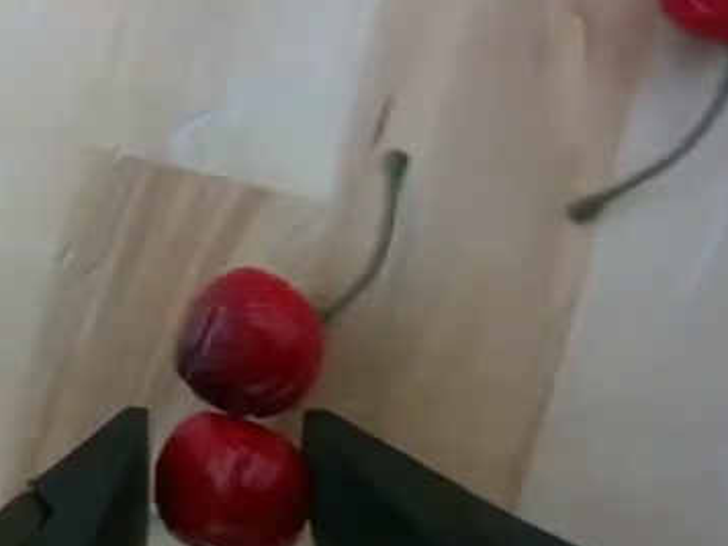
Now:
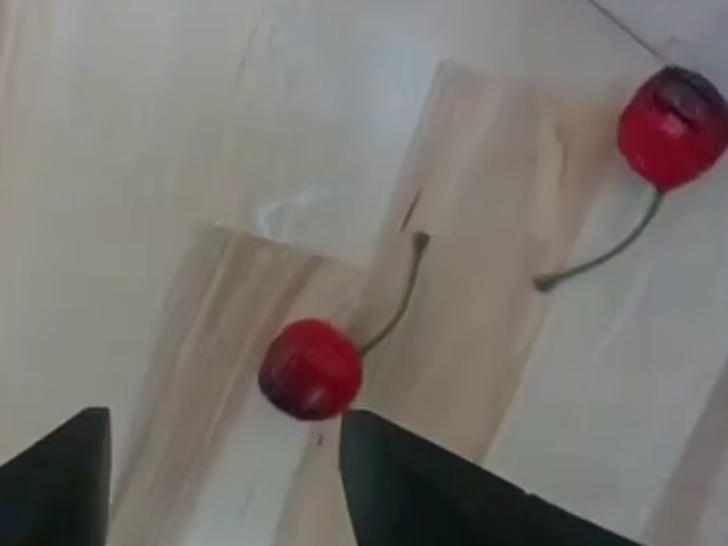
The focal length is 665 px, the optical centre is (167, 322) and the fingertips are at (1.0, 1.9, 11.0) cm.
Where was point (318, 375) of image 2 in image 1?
[256, 340]
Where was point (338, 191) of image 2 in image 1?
[281, 100]
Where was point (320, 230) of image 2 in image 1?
[259, 153]
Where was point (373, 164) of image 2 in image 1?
[326, 61]
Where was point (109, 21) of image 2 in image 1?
out of view
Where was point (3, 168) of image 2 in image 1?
out of view
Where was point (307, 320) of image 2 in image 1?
[243, 269]
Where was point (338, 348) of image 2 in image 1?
[287, 305]
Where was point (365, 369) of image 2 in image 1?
[330, 337]
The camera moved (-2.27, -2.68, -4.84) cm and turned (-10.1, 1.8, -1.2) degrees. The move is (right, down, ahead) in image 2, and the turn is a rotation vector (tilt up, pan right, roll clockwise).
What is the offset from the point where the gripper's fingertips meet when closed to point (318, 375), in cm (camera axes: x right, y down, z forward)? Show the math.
Same point in image 1: (256, 340)
Lens distortion: small
Without the rotation = (256, 340) rotated by (10.1, -1.8, 1.2) degrees = (236, 224)
Disparity in y = 224 - 375 = -151 px
Pixels from centre = 224 - 322 = -98 px
Depth = (focal length * move down - pixels from centre * move ahead) / disparity = (665 * (-2.68) - (-98) * (-4.84)) / (-151) = (-1782.2 - 474.32) / (-151) = -2256.52 / (-151) = 14.9 cm
Right of the camera = (x - centre x) * depth / focal length = (318 - 167) * 14.9 / 665 = 3.4 cm
Down from the camera = (y - centre y) * depth / focal length = (375 - 322) * 14.9 / 665 = 1.2 cm
From the fingertips = (right, down, depth) - fingertips = (3.4, 1.2, 14.9) - (1.0, 1.9, 11.0) = (2.4, -0.7, 3.9) cm
If I closed now, would that point be between the fingertips? no
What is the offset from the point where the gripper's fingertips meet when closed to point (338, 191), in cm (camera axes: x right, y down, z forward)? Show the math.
Same point in image 1: (281, 100)
Lens distortion: small
Without the rotation = (281, 100) rotated by (10.1, -1.8, 1.2) degrees = (274, -36)
Disparity in y = -36 - 191 = -227 px
Pixels from centre = -36 - 322 = -358 px
Depth = (focal length * move down - pixels from centre * move ahead) / disparity = (665 * (-2.68) - (-358) * (-4.84)) / (-227) = (-1782.2 - 1732.72) / (-227) = -3514.92 / (-227) = 15.5 cm
Right of the camera = (x - centre x) * depth / focal length = (338 - 167) * 15.5 / 665 = 4.0 cm
Down from the camera = (y - centre y) * depth / focal length = (191 - 322) * 15.5 / 665 = -3.1 cm
From the fingertips = (right, down, depth) - fingertips = (4.0, -3.1, 15.5) - (1.0, 1.9, 11.0) = (3.0, -5.0, 4.5) cm
If I closed now, would that point be between the fingertips? no
